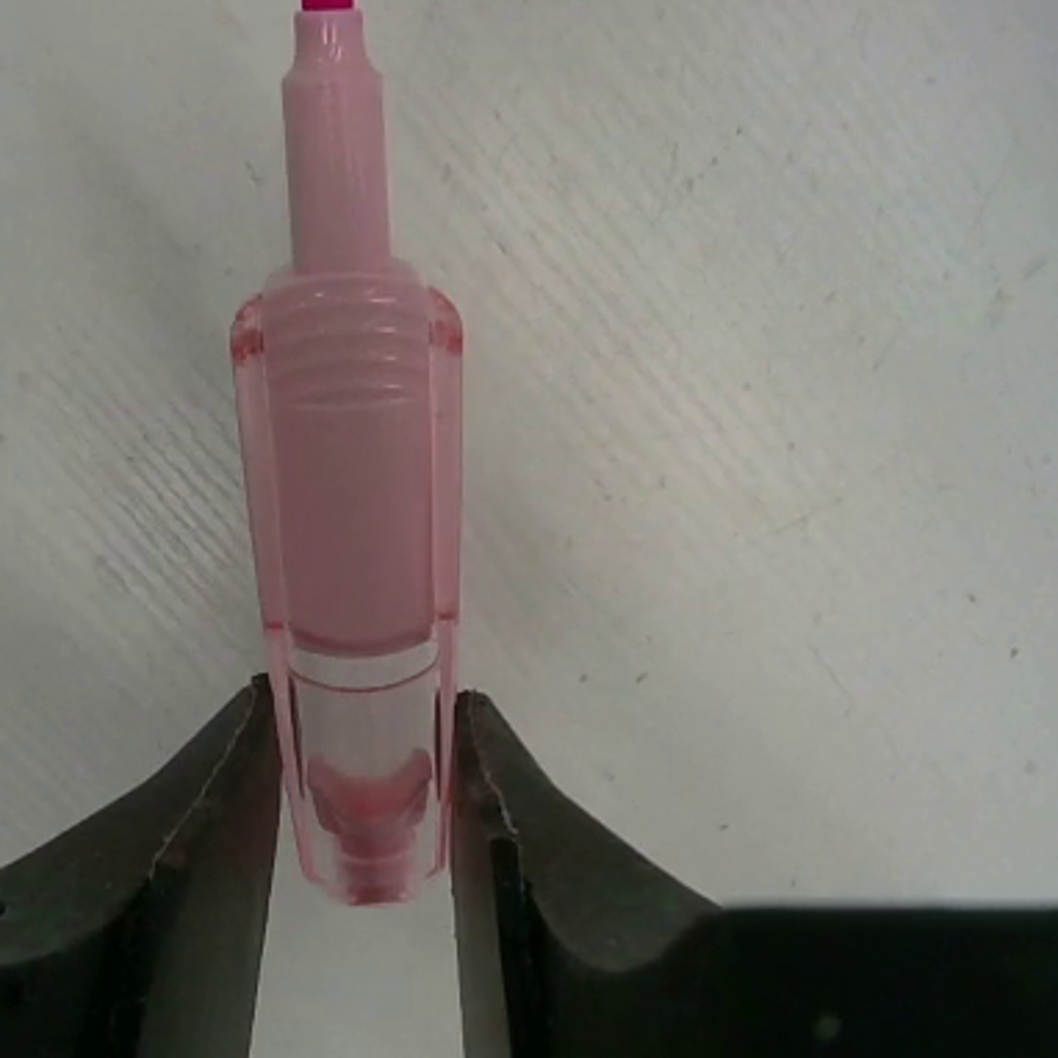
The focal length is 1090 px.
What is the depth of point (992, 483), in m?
0.19
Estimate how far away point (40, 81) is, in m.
0.17
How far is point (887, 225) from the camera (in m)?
0.18
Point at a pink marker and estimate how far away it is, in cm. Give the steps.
Location: (347, 353)
Opposite edges: (242, 423), (458, 423)
Span in the image = 458 - 242 = 216 px
Real span: about 2.5 cm
Distance from the camera = focal length * real span / span in the image = 1090 * 2.5 / 216 = 12.6 cm
